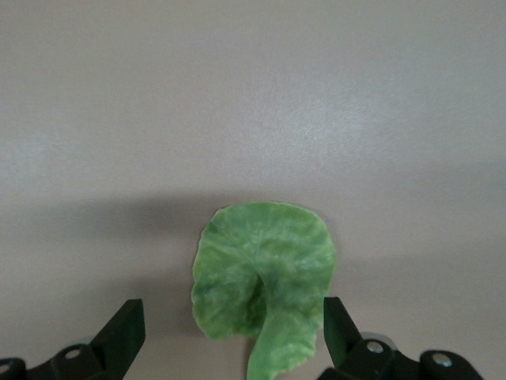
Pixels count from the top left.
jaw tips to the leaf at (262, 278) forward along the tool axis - 3.8 cm
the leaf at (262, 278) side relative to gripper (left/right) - right
